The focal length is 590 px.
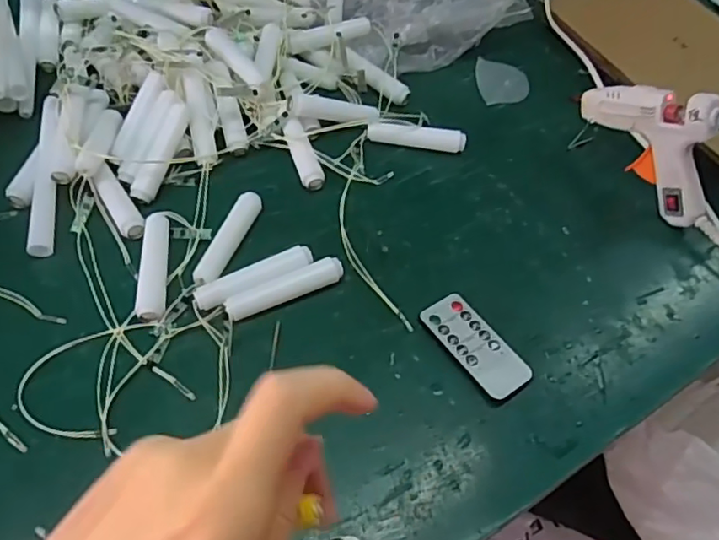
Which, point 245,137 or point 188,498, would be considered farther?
point 245,137

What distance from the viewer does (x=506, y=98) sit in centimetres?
61.2

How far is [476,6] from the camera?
624 millimetres

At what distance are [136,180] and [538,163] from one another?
14.18 inches

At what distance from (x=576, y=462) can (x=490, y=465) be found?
0.185 feet

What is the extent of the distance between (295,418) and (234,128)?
1.311ft

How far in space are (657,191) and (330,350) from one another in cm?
32.4

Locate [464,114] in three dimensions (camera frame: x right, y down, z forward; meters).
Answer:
(0.104, -0.155, 0.586)

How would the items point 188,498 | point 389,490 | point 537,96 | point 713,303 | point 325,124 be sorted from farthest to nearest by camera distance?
point 537,96, point 325,124, point 713,303, point 389,490, point 188,498

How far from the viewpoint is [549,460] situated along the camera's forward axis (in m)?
0.375

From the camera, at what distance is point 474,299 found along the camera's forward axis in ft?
1.450

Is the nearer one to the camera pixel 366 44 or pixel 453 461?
pixel 453 461

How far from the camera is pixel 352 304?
17.19 inches

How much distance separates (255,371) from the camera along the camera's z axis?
0.389 metres

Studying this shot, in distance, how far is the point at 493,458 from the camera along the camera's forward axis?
37.4 centimetres

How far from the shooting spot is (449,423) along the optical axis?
38.8 cm

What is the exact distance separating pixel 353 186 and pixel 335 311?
129 mm

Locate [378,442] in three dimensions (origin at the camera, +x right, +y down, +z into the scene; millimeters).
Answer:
(12, 109, 372)

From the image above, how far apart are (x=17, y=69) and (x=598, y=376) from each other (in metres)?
0.550

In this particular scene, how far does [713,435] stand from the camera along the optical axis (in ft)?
2.240

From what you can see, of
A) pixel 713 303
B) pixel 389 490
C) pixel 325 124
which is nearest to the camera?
pixel 389 490

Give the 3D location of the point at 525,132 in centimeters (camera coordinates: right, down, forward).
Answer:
(16.4, -13.5, 58.0)

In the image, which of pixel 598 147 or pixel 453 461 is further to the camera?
pixel 598 147
